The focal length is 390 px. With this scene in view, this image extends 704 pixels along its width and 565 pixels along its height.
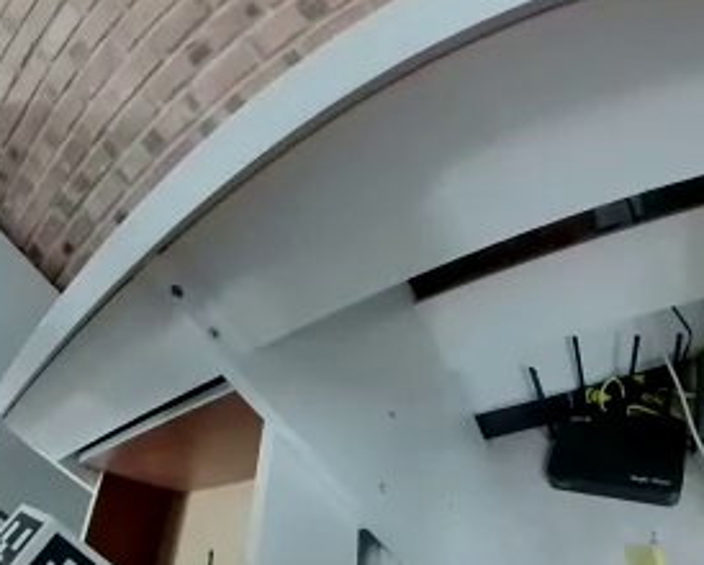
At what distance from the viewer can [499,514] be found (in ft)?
2.175

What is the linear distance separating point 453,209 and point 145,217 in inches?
4.60

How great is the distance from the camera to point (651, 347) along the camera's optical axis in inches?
26.90

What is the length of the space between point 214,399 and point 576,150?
0.249 metres

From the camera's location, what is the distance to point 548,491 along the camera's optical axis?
2.152 feet

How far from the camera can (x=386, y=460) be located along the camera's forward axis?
1.114 ft

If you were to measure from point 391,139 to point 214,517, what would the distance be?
15.36 inches

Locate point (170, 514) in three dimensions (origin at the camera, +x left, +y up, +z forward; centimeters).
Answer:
(22.9, -27.7, 38.8)

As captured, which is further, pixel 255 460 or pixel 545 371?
pixel 545 371

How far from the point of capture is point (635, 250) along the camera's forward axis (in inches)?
23.18

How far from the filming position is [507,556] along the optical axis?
1.921 ft

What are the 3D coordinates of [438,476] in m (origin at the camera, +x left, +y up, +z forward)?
(-0.117, -0.238, 0.449)

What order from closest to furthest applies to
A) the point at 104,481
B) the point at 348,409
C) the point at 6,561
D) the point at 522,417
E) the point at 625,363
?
the point at 6,561, the point at 348,409, the point at 104,481, the point at 625,363, the point at 522,417

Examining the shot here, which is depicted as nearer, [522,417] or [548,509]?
[548,509]

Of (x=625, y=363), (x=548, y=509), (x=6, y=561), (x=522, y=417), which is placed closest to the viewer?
(x=6, y=561)

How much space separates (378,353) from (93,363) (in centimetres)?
29.2

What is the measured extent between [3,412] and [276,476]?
0.635ft

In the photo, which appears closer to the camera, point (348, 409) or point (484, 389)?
point (348, 409)

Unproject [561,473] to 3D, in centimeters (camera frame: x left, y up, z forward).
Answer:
(-41.9, -33.5, 64.9)

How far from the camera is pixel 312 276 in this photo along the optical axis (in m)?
0.193

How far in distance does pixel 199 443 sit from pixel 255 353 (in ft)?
0.441

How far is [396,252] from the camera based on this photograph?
0.598ft

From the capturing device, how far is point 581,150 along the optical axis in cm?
14.9
